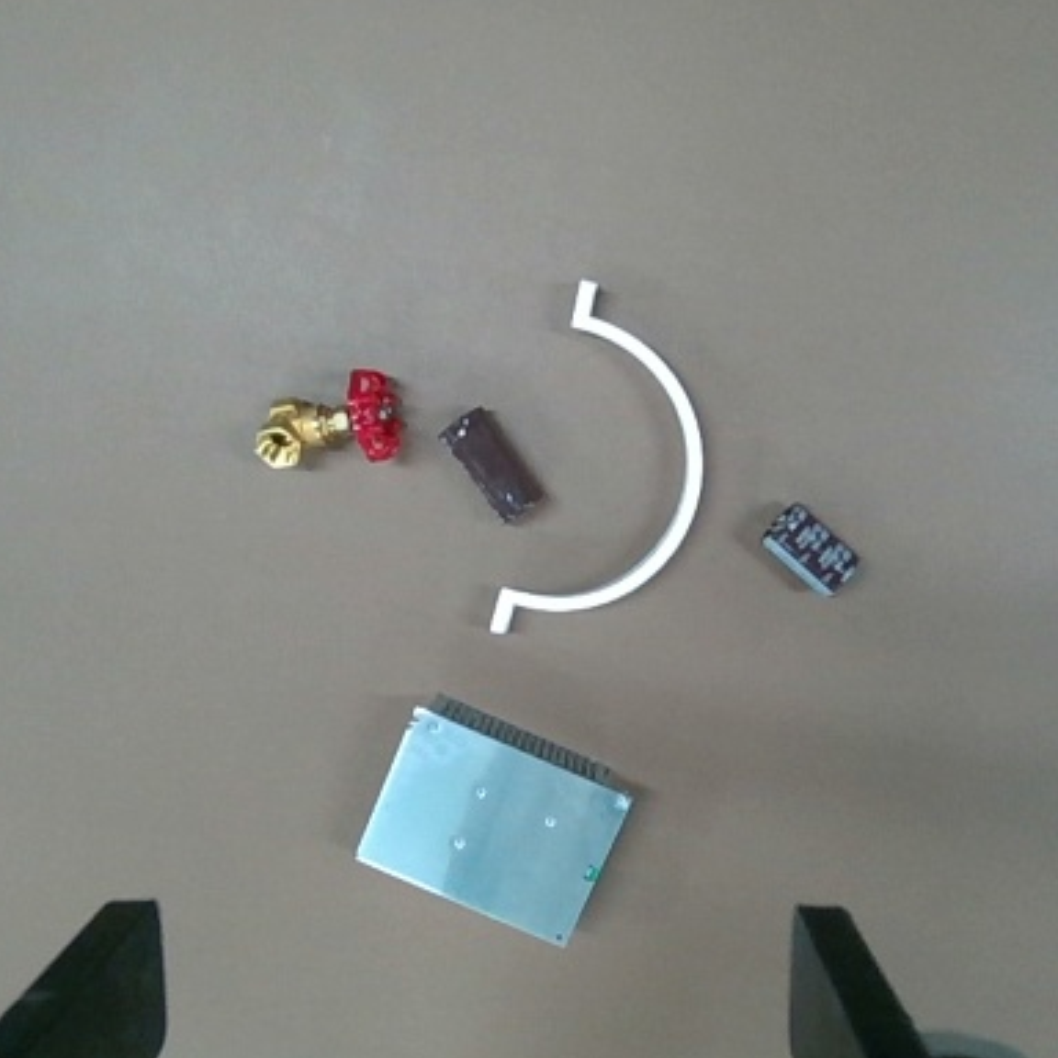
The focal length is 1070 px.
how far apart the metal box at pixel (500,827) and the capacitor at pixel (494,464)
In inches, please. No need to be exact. 8 inches
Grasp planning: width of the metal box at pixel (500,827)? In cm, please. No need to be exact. 13 centimeters
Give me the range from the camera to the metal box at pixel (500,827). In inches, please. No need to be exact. 23 inches
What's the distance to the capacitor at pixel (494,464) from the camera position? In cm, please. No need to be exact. 58 centimeters
